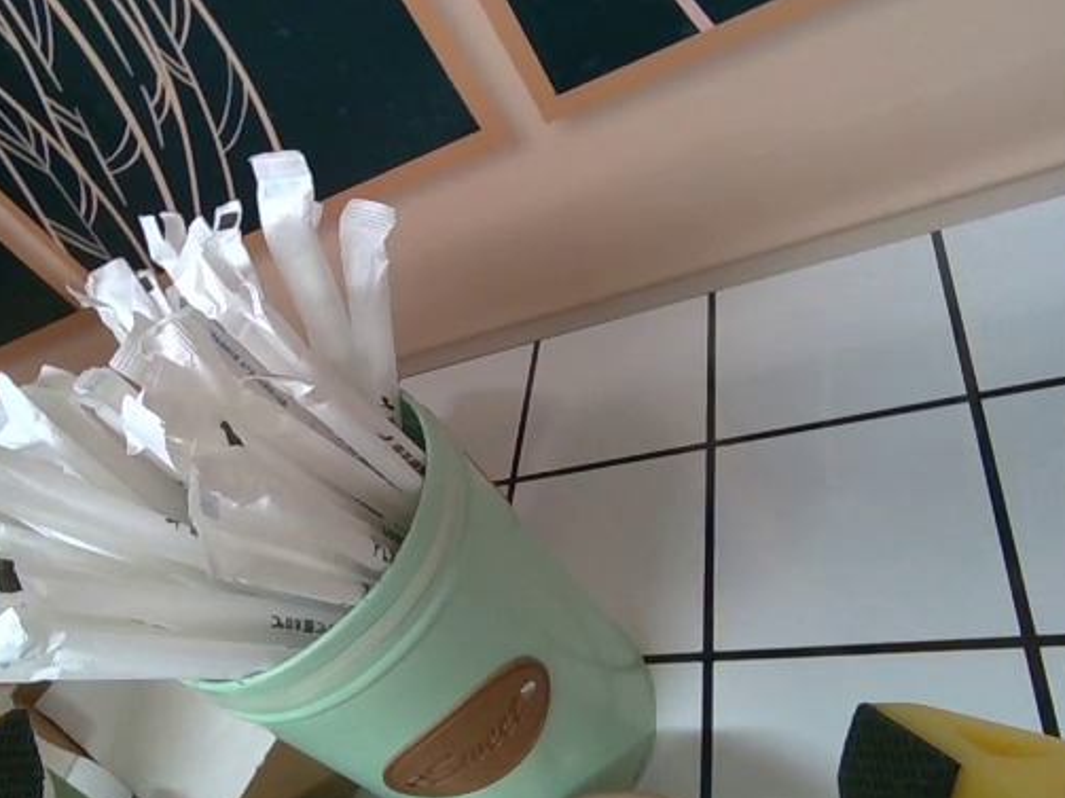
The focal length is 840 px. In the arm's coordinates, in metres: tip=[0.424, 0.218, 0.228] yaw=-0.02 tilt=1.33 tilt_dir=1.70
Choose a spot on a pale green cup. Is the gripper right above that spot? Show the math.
Pale green cup: at (483, 669)
Going straight down, the gripper lands: below the picture
Offset right in the picture ≈ -0.051 m
Offset up in the picture ≈ 0.087 m
Picture right, in the arm's axes = (cos(yaw), sin(yaw)) = (cos(-0.02), sin(-0.02)) = (1.000, -0.020)
Picture up, in the arm's axes = (-sin(yaw), cos(yaw)) = (0.020, 1.000)
Move = offset right × picture right + offset up × picture up = -0.051 × (1.000, -0.020) + 0.087 × (0.020, 1.000) = (-0.049, 0.088) m
Goal = tip + move = (0.424, 0.218) + (-0.049, 0.088) = (0.375, 0.306) m
Distance to move = √((-0.049)² + 0.088²) = 0.101 m
Lined up (within 0.02 m)? 0.101 ≥ 0.02, so no
